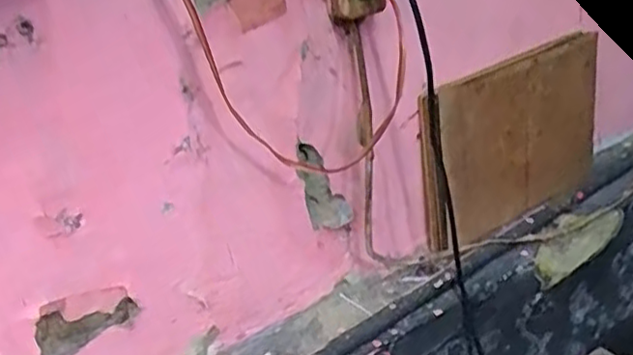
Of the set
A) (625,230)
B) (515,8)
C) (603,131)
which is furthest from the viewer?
(603,131)

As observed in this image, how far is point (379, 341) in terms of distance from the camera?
33.76 inches

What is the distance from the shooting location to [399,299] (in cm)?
91.8

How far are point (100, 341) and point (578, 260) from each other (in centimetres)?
69.9

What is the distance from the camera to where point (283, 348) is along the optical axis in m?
0.864

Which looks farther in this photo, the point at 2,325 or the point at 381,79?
the point at 381,79

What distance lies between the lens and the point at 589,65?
40.19 inches

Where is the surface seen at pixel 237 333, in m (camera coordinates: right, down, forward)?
(-0.100, 0.197, 0.855)

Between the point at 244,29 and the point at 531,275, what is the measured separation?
0.565 meters

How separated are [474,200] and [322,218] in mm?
243

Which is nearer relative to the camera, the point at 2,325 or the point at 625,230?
the point at 2,325

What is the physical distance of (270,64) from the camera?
0.733 metres

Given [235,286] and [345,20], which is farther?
[235,286]

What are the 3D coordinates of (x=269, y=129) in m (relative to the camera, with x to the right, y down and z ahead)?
(-0.054, -0.054, 0.765)

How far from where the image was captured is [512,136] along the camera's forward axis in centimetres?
97.5

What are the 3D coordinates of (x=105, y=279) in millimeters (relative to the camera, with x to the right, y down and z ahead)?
(-229, 111, 733)

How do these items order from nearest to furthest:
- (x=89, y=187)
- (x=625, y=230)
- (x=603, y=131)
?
(x=89, y=187) < (x=625, y=230) < (x=603, y=131)

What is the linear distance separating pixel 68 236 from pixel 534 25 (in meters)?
0.671

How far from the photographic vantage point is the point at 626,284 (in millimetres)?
1131

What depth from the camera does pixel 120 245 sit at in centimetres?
73.4

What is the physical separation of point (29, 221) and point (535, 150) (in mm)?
703

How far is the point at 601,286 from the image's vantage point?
109.6 centimetres

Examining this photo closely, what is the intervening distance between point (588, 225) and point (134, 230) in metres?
0.687
